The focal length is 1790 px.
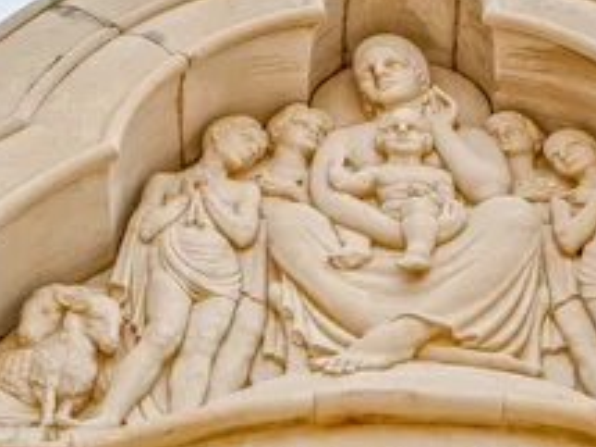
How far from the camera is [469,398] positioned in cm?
760

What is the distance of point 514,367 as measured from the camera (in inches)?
318

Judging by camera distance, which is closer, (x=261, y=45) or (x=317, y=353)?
(x=317, y=353)

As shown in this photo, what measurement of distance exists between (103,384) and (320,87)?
2.73 meters

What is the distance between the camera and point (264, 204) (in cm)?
913

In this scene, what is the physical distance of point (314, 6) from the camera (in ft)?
31.9

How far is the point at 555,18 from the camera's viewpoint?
9.58m

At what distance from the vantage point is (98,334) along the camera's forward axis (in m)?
8.37

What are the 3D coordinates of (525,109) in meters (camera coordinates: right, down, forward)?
(1.26, -0.63, 9.83)

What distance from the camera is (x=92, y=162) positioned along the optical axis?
342 inches

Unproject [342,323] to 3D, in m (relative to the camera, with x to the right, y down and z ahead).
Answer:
(0.21, 0.46, 8.32)

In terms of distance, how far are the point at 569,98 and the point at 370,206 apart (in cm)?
141

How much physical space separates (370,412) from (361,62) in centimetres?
296

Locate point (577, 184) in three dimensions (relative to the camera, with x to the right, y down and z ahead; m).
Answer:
(1.47, -0.20, 9.36)

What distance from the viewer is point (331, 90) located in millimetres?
10197

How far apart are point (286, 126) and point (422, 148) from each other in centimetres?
79

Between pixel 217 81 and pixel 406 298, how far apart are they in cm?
188

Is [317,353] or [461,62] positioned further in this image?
[461,62]

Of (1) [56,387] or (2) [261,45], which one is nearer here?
(1) [56,387]

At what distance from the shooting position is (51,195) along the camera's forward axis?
860 centimetres

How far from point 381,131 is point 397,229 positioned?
2.96 feet
